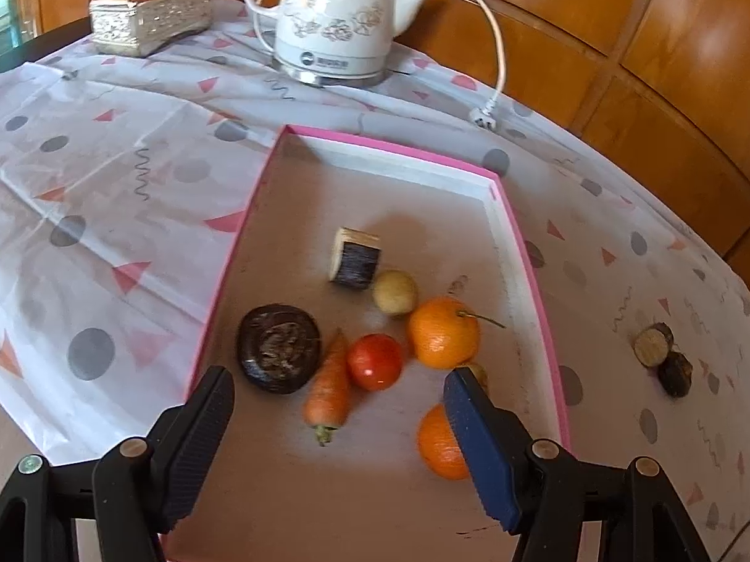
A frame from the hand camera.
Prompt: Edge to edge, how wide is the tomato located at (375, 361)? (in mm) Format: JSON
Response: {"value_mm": 29}

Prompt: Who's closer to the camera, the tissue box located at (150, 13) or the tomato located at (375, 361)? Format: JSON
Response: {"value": "tomato"}

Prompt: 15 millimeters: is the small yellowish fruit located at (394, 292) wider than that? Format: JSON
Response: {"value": true}

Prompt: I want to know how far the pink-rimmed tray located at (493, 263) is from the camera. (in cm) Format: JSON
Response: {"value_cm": 27.1}

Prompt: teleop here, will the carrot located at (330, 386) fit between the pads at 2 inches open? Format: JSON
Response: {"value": true}

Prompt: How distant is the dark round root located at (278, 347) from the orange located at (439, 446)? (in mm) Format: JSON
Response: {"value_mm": 86}

